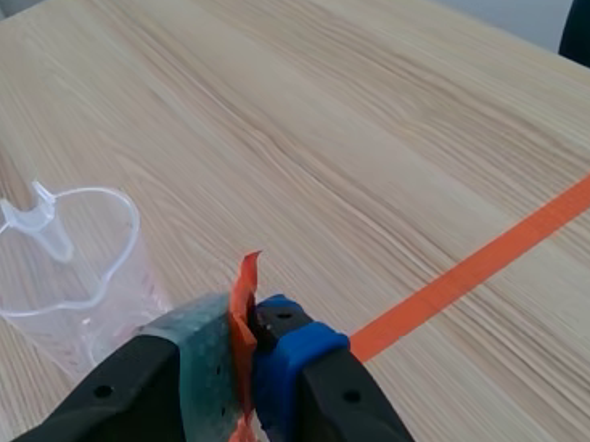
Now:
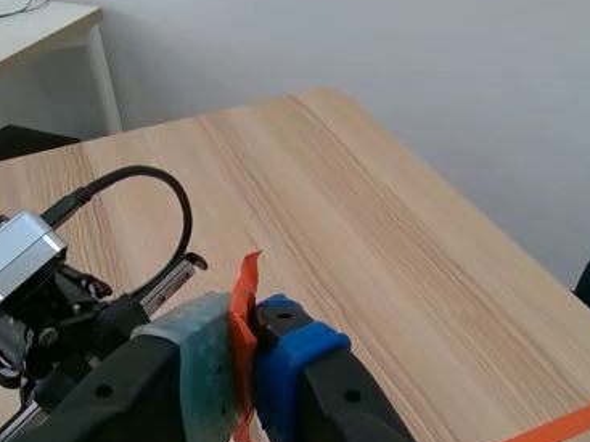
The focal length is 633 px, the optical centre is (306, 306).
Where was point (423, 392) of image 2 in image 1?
[388, 205]
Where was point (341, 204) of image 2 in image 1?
[254, 30]
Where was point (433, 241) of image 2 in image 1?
[370, 40]
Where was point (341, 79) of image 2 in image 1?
out of view
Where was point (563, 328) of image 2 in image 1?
[549, 92]
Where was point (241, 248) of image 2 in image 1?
[143, 107]
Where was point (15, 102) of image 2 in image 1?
out of view
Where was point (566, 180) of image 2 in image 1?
out of view
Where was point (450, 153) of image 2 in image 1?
out of view
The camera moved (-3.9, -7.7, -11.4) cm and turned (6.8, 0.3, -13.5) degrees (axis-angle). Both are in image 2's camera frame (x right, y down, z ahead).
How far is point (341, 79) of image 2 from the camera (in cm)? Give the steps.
Match in image 1: out of view, so can't triangulate
Depth ≈ 111.5 cm
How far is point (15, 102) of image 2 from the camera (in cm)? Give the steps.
Match in image 1: out of view, so can't triangulate
Depth ≈ 144.7 cm
